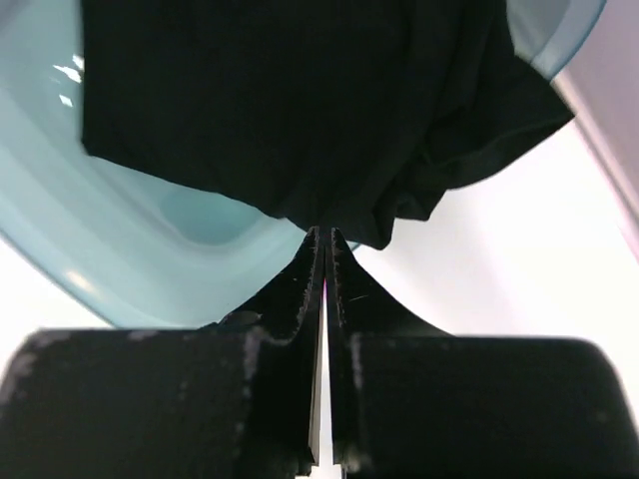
(1) Which of the two, the spot at column 315, row 121 or the spot at column 503, row 206, is further from the camera?
Solution: the spot at column 503, row 206
(2) Estimate the camera's range to the spot at column 465, row 229.
Solution: ~30.0 centimetres
(3) Does the spot at column 542, row 97 lie farther from the camera than the spot at column 201, row 131? Write 1 for yes and 0 for no.
Solution: 0
